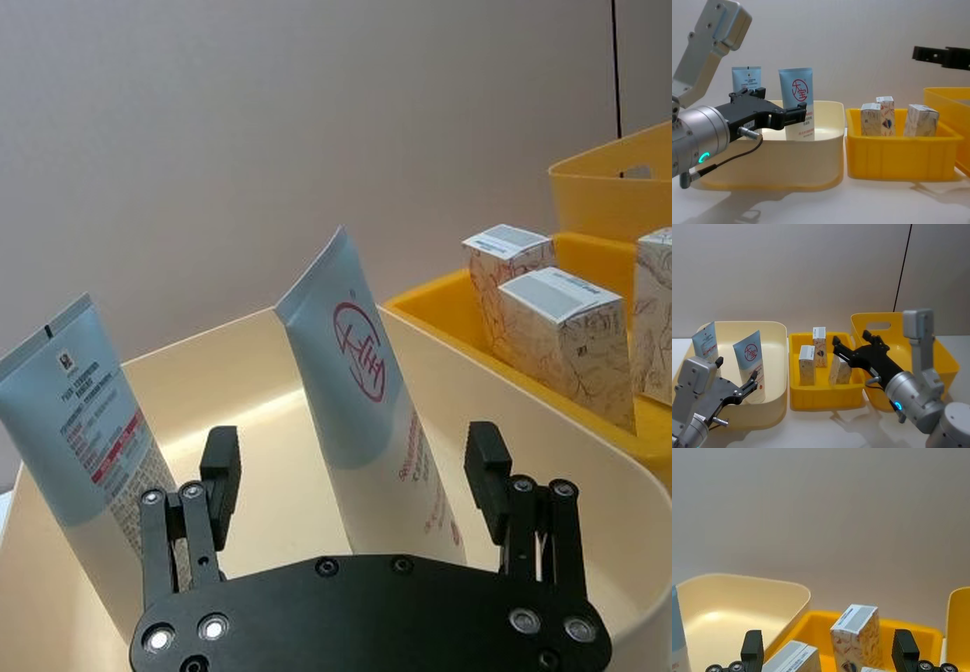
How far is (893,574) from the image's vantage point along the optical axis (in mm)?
485

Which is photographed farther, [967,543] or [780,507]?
[780,507]

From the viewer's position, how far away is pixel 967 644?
40.3 cm

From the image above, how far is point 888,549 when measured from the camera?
47.4cm

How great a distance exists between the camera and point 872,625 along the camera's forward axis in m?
0.365

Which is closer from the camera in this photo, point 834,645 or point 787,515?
point 834,645

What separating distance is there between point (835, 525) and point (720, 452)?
0.746 ft

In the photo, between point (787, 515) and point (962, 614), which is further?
point (787, 515)

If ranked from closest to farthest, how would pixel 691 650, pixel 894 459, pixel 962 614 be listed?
pixel 962 614 → pixel 894 459 → pixel 691 650

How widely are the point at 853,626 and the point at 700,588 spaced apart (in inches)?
13.67

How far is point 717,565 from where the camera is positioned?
2.045 ft

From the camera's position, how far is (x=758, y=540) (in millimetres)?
560

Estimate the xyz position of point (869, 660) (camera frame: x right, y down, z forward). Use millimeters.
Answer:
(56, 116, 362)

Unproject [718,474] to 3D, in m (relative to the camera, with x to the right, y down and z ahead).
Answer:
(-0.176, -0.147, 0.543)

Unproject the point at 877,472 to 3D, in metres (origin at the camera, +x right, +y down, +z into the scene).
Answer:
(0.077, -0.118, 0.439)

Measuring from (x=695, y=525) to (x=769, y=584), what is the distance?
20.2 cm

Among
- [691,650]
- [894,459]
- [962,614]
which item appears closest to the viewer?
[962,614]

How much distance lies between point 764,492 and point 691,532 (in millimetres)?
199

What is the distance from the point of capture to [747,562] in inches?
23.20

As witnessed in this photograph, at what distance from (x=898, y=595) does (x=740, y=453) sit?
1.106 ft

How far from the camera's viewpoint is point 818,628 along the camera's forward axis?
0.439m

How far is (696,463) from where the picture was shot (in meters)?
0.552

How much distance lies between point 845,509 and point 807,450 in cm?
10.2
